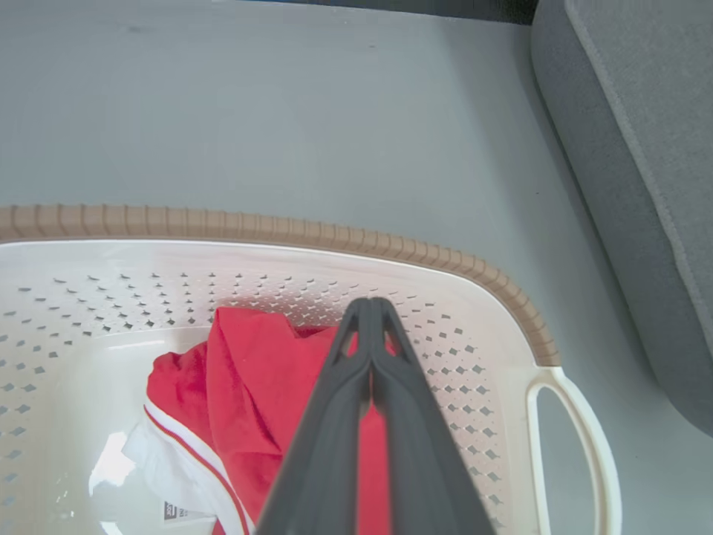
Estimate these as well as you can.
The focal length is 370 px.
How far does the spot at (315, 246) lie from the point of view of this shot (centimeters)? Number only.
14.3

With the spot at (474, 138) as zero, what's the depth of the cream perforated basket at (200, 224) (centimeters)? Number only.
-26.1

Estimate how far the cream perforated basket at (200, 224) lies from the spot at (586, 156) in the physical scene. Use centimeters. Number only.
38.5

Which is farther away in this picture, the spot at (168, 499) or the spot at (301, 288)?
spot at (168, 499)

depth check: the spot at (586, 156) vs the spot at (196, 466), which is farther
spot at (586, 156)

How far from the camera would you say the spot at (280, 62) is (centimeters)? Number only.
31.4

